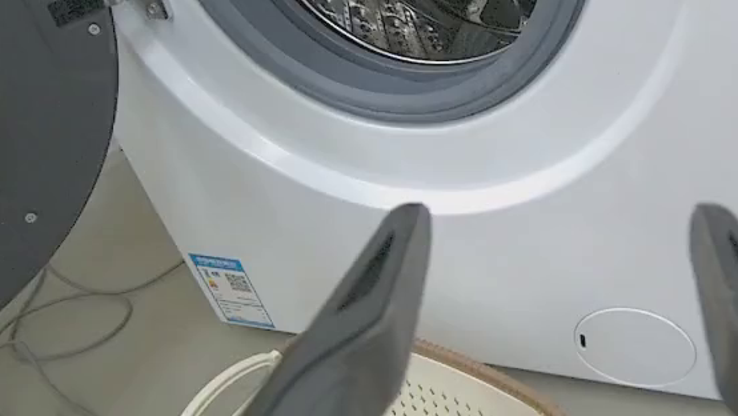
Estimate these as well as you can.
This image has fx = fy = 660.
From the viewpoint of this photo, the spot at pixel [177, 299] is 972 millimeters away.
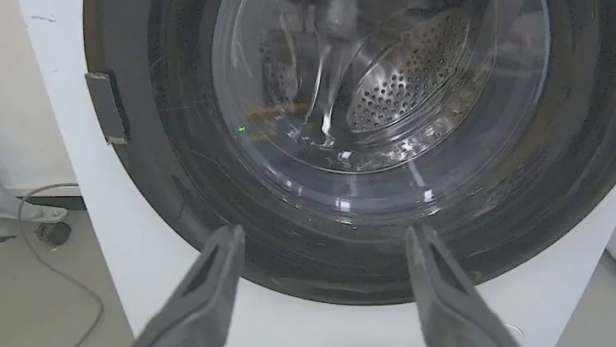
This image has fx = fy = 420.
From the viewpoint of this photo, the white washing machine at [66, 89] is 394 millimeters away.
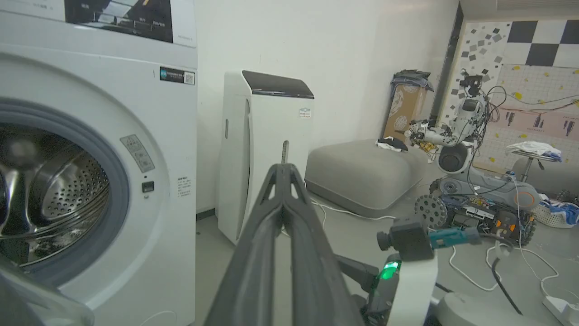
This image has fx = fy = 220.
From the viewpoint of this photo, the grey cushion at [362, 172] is 1341 millimeters away.
